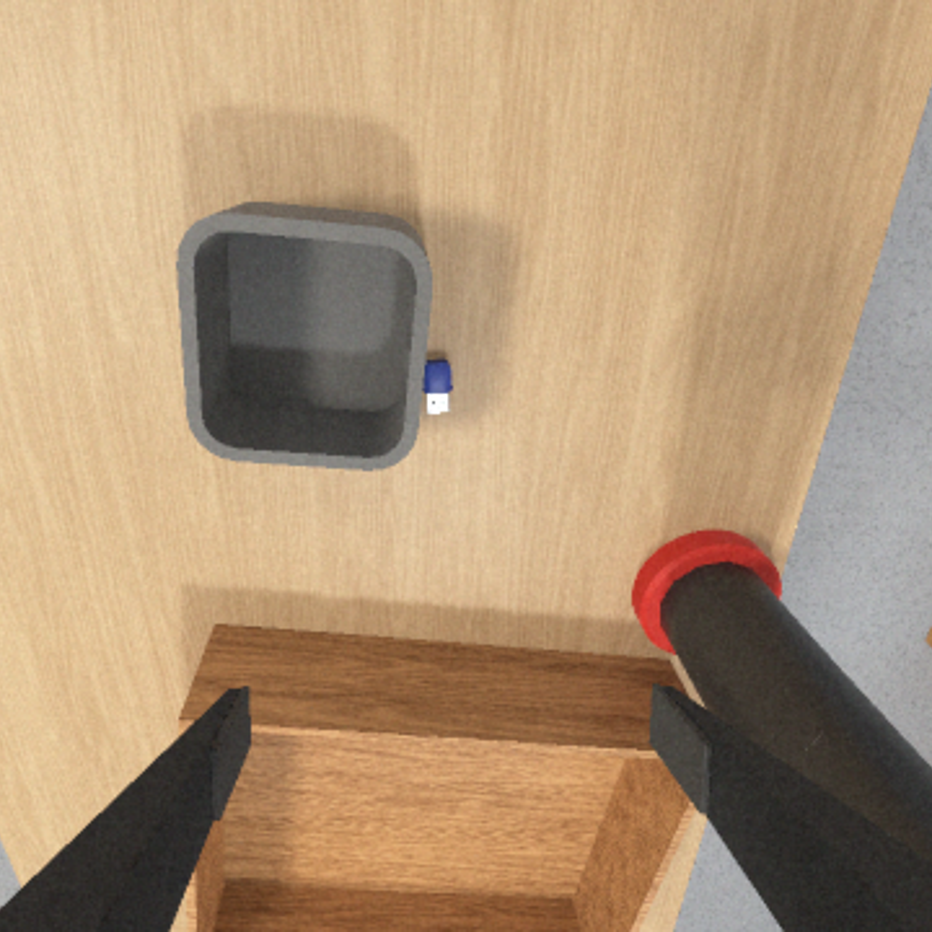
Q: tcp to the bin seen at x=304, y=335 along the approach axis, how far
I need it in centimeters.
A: About 22.9 centimetres.
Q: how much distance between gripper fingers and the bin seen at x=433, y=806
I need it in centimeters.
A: About 44.1 centimetres.
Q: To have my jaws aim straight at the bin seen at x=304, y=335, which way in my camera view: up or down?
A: Up.
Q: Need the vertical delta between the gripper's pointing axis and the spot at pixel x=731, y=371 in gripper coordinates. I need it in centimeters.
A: Up by 7.5 centimetres.
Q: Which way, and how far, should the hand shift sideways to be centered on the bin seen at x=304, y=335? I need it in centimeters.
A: Left by 6.0 centimetres.
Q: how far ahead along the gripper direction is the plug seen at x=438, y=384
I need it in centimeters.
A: About 23.1 centimetres.
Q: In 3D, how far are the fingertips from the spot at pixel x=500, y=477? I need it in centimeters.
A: About 26.6 centimetres.
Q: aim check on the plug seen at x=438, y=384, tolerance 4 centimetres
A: No.
